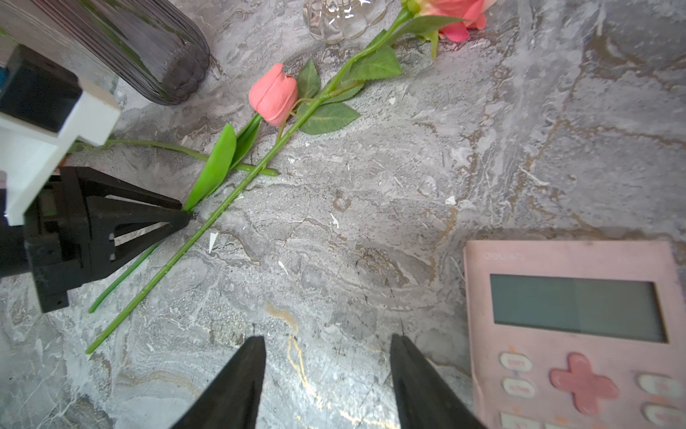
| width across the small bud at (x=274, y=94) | 4 cm |
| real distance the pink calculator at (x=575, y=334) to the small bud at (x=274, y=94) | 24 cm |
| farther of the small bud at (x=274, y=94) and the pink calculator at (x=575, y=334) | the small bud |
